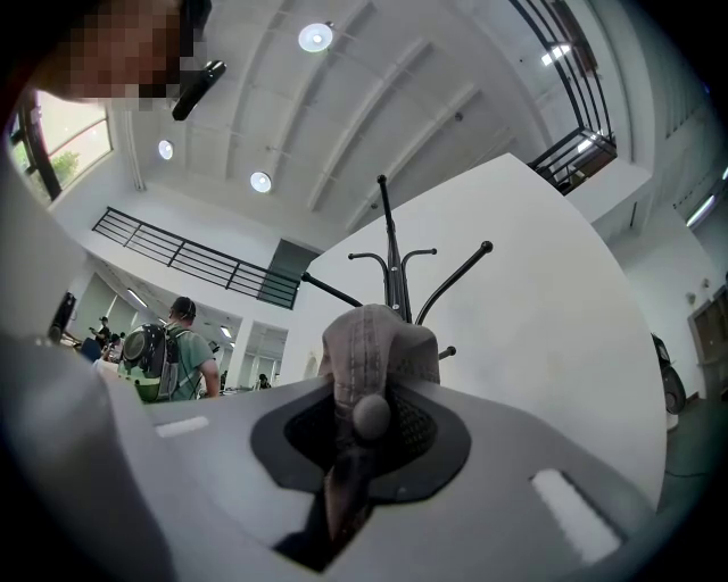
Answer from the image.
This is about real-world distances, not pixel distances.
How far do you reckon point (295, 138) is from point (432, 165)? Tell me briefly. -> 3.59 metres or so.
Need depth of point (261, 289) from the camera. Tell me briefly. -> Depth: 3.81 metres.
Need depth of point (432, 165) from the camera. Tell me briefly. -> It's about 3.63 metres away.
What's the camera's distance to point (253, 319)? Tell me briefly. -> 3.34 metres, roughly.
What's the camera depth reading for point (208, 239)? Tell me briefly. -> It's about 3.49 metres away.
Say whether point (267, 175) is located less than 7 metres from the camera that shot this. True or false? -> true
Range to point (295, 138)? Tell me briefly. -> Close to 3.38 metres.
